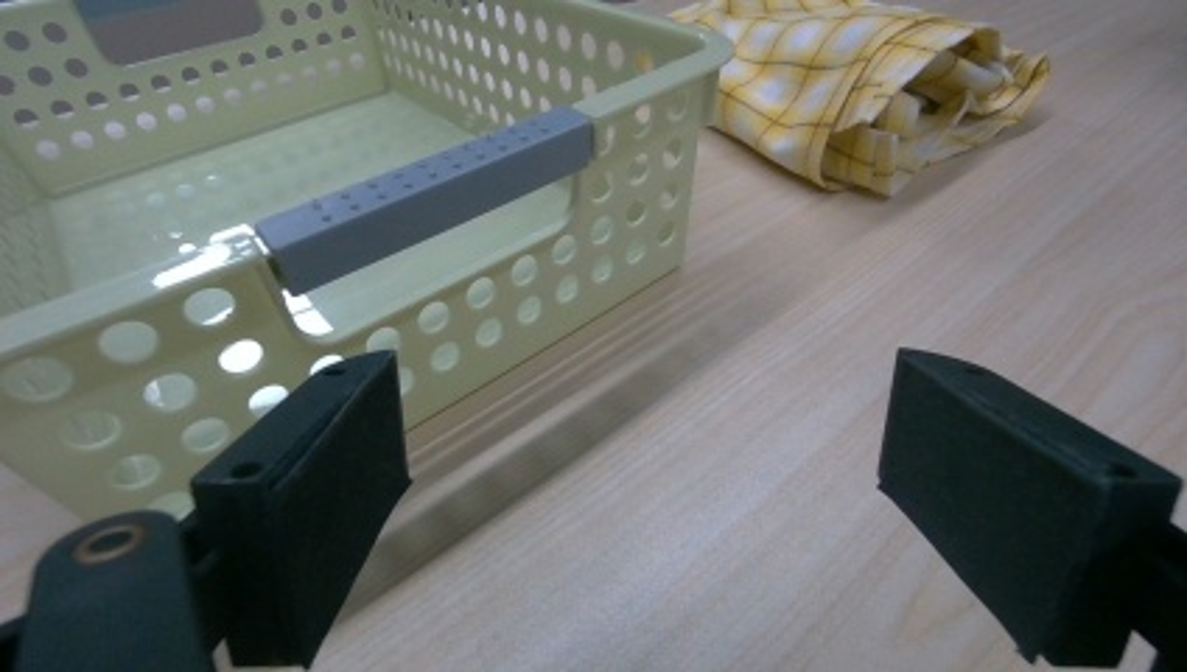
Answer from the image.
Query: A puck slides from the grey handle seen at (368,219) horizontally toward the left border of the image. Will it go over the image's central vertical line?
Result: no
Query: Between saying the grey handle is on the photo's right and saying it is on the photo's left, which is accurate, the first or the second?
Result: the second
